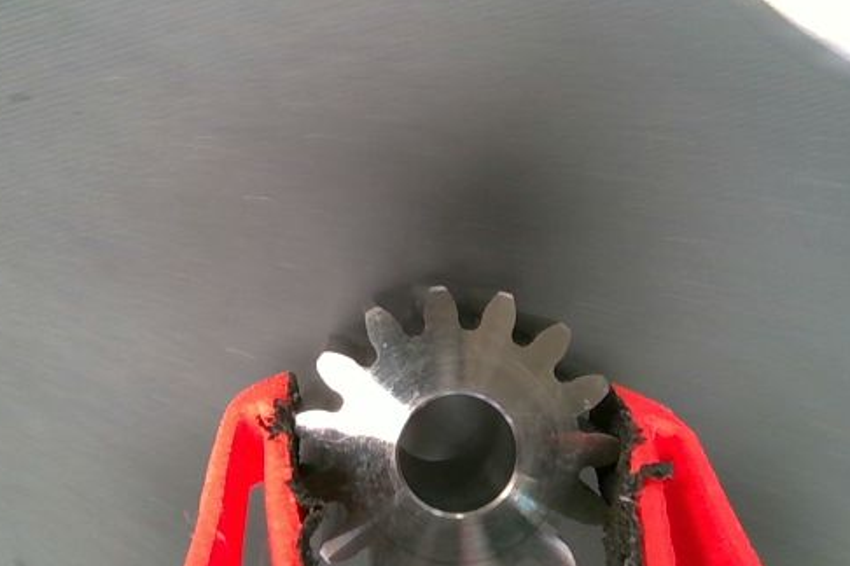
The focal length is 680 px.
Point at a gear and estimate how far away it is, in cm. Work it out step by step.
Pixel: (453, 453)
Endpoints: (312, 479), (584, 430)
Span in pixels = √((584 - 312)² + (479 - 430)²) = 276 px
Actual span ≈ 3.5 cm
Distance = focal length · actual span / span in pixels = 680 · 3.5 / 276 = 8.6 cm
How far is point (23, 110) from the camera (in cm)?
11.7
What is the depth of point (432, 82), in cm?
11.4
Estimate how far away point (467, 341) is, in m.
0.092
